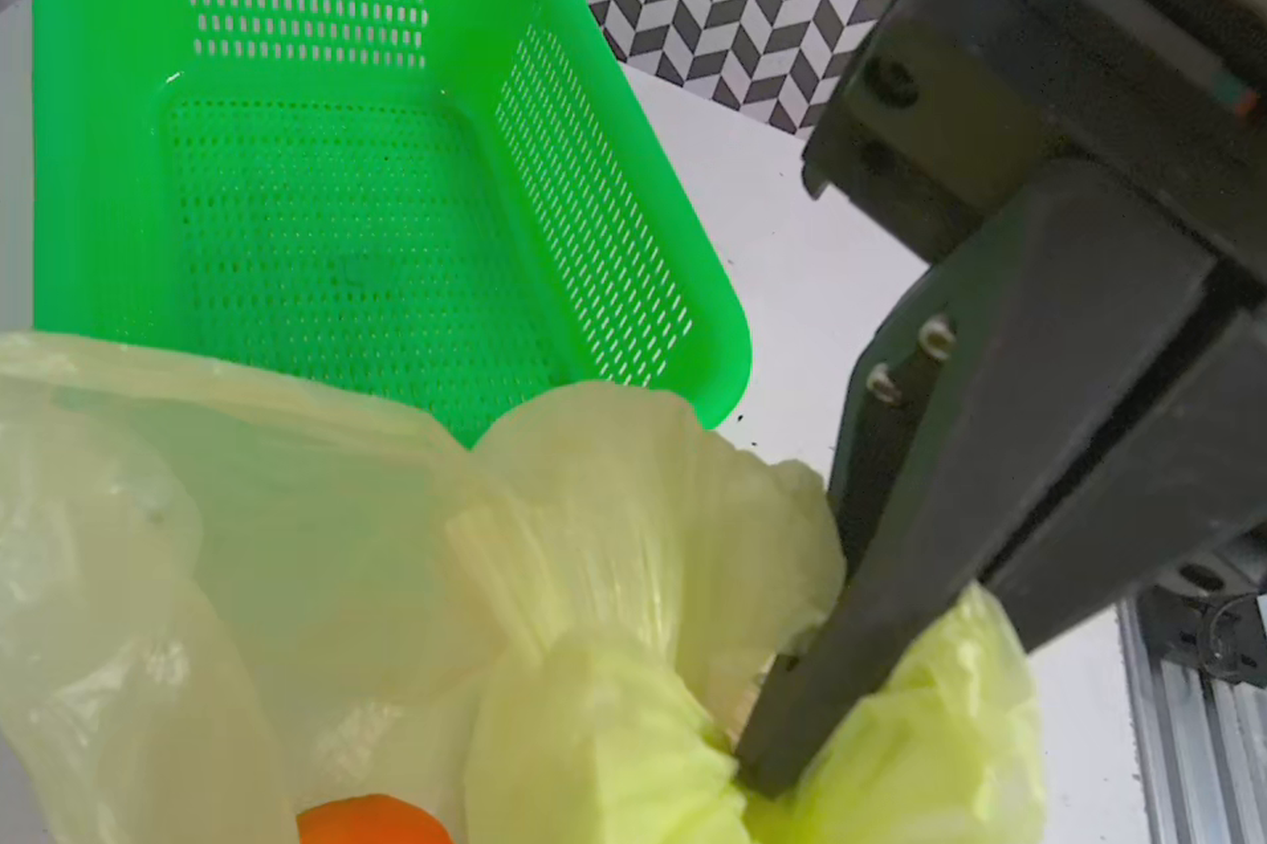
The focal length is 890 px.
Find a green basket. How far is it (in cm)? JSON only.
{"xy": [355, 186], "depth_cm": 49.0}
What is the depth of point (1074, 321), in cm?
9.6
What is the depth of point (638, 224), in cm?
40.4
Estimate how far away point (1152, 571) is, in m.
0.102
